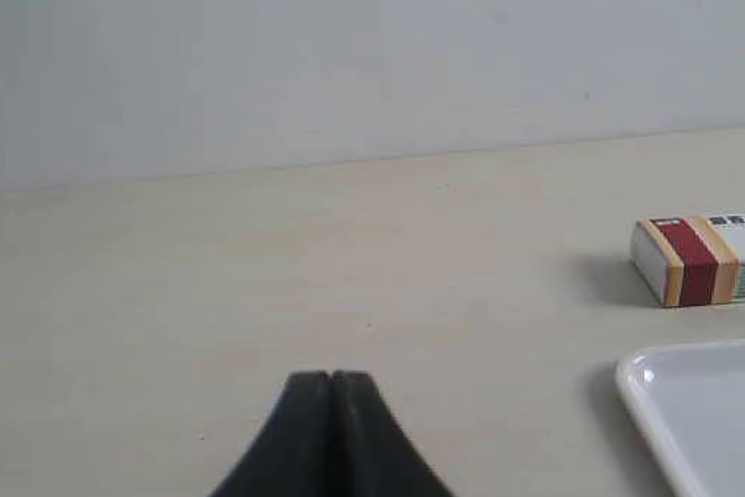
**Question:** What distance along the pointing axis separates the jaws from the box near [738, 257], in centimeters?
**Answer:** The box near [738, 257]: 29.4 centimeters.

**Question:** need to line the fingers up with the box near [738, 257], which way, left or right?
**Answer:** Pretty sure it's right.

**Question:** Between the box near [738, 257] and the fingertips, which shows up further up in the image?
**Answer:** In the image, the box near [738, 257] appears further up.

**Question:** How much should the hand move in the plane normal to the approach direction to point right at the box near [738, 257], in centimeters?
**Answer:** You'd move 23.9 centimeters right and 9.1 centimeters down.

